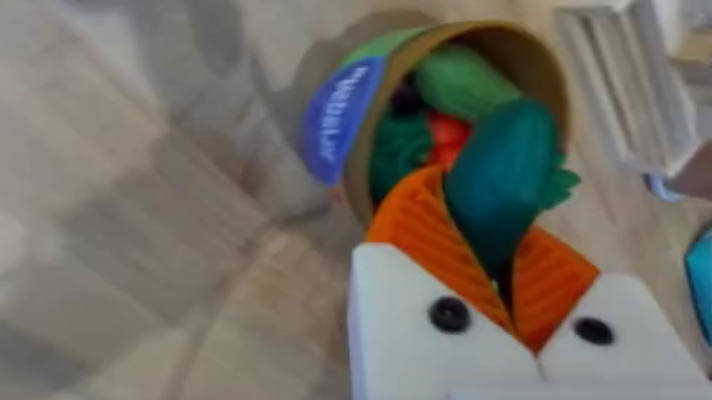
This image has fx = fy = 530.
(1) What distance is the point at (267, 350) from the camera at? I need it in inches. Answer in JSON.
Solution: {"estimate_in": 14.7}
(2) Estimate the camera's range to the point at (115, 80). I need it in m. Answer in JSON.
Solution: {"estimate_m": 0.273}
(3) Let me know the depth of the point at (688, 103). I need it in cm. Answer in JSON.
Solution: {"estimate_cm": 43.7}
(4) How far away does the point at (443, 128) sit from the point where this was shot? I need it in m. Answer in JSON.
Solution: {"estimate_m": 0.316}
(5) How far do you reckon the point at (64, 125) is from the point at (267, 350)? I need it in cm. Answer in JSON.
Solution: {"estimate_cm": 20.1}
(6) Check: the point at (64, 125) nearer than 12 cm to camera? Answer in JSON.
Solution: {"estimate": false}
